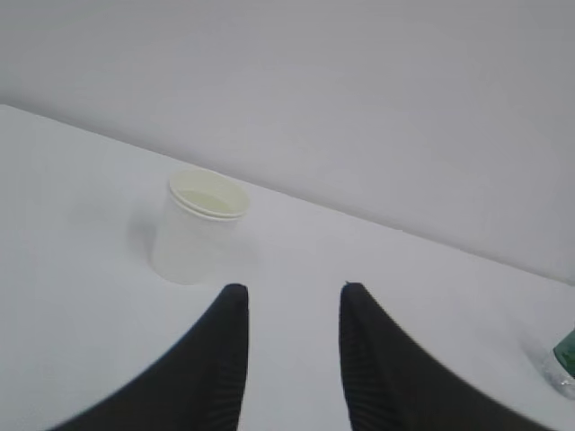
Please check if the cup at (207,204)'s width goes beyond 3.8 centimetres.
yes
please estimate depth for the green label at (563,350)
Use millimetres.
550 millimetres
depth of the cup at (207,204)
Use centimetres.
39.4 centimetres
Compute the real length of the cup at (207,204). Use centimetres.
10.6 centimetres
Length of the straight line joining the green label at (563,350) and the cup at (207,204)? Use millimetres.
477 millimetres
